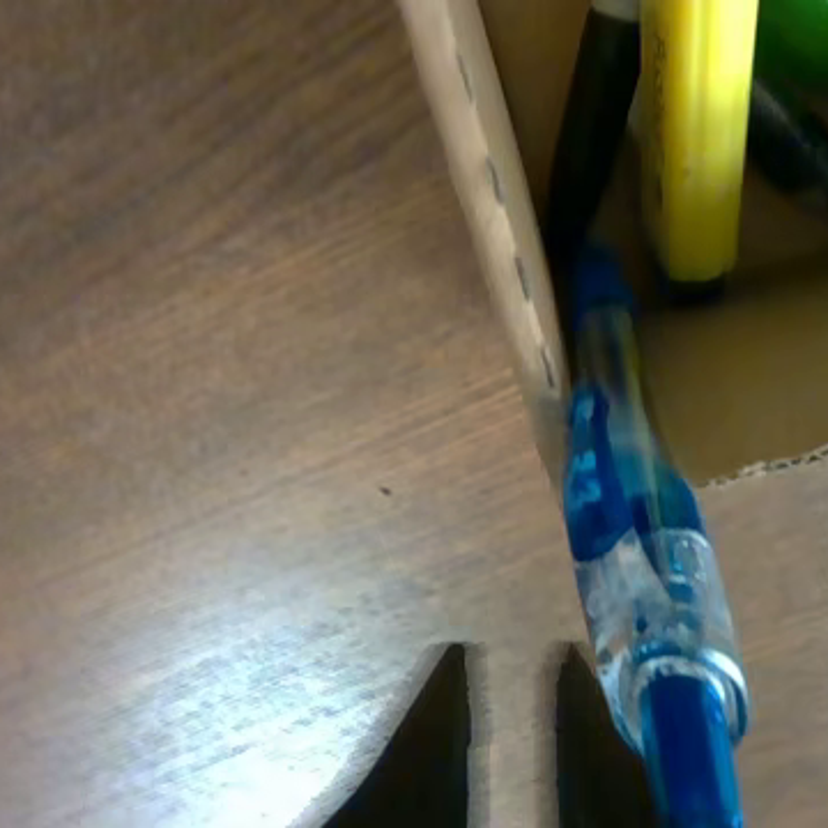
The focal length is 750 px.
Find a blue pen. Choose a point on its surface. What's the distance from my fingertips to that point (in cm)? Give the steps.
Where the fingertips would meet: pixel (517, 680), depth ≈ 9.5 cm
Blue pen: pixel (652, 594), depth ≈ 6.1 cm
Forward = object depth - fingertip depth = 6.1 - 9.5 = -3.4 cm
Right of the fingertips ≈ 1.1 cm
Down from the fingertips ≈ -1.9 cm
Total distance = √(forward² + right² + down²) = √((-3.4)² + 1.1² + (-1.9)²) = 4.0 cm
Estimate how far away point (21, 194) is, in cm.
17.4
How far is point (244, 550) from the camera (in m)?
0.206
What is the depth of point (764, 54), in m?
0.150
